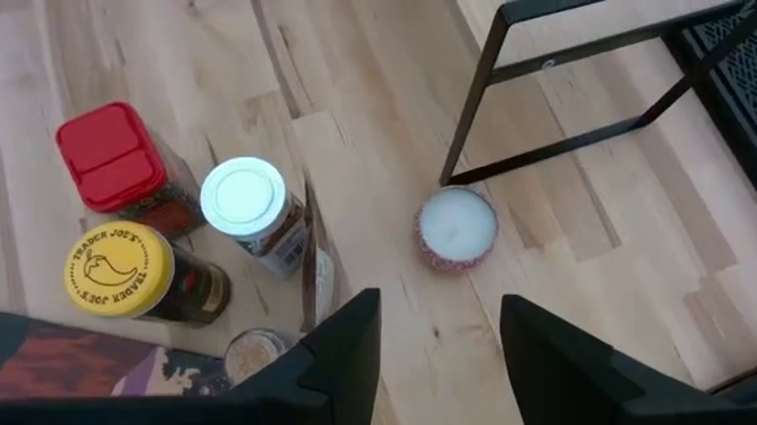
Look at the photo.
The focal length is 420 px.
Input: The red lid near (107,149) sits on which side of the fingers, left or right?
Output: left
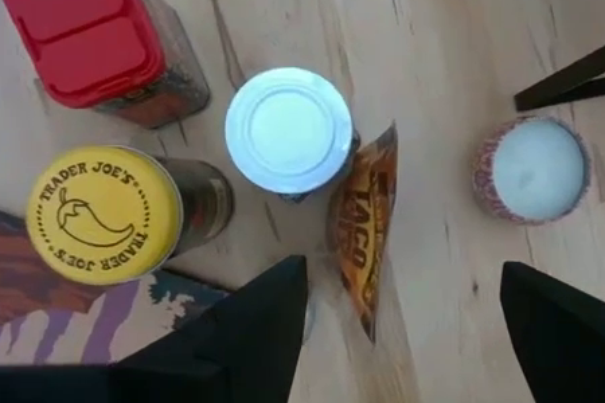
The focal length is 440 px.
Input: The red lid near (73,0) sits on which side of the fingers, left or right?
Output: left
